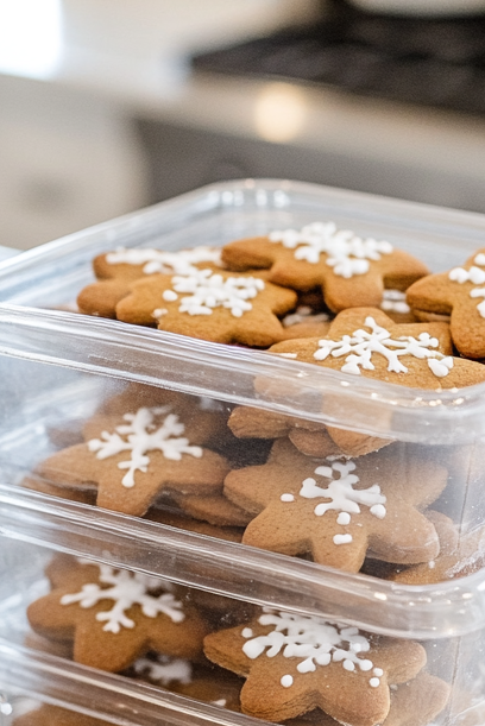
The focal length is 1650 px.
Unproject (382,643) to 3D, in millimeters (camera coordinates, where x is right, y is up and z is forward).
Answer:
(58, -116, 679)

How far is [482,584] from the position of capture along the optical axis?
0.66 m

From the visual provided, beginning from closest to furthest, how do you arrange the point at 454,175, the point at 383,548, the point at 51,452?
the point at 383,548, the point at 51,452, the point at 454,175

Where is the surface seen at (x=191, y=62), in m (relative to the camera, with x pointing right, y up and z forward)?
(-0.08, 0.46, 2.57)

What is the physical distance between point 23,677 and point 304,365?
0.24 meters

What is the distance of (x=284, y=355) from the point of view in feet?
2.23

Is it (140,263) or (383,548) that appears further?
(140,263)

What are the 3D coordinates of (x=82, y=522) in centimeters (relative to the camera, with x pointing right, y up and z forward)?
(-7, -7, 74)

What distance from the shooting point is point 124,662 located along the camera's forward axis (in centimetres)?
75

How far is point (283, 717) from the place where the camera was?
2.26ft

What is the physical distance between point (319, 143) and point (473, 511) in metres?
1.71

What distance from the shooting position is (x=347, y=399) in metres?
0.64

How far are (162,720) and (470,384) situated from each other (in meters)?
0.21

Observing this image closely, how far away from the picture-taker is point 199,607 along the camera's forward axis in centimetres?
74

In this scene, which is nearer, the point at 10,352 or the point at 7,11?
the point at 10,352

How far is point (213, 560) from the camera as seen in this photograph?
70 centimetres

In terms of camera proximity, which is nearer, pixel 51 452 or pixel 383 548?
pixel 383 548

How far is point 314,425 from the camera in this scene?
668 mm

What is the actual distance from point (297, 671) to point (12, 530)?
167 mm

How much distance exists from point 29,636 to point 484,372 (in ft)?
0.88

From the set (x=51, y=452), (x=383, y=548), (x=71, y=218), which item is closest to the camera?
(x=383, y=548)

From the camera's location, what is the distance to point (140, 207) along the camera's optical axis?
103 inches

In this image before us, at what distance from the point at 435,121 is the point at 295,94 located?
0.25 meters
